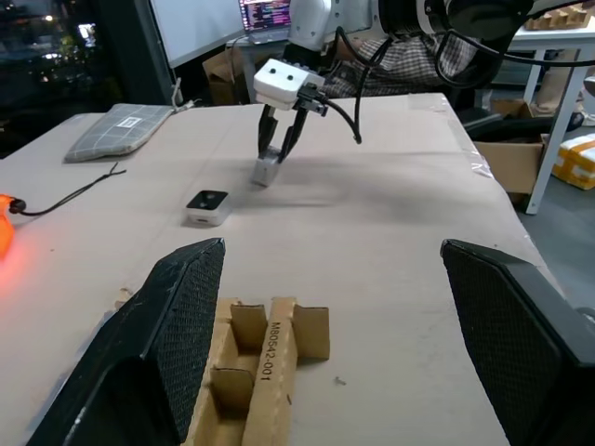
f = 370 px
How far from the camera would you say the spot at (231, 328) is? 255 mm
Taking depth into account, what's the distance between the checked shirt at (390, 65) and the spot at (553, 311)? 1026 mm
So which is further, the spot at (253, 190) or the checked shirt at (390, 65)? the checked shirt at (390, 65)
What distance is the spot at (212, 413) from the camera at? 212 mm
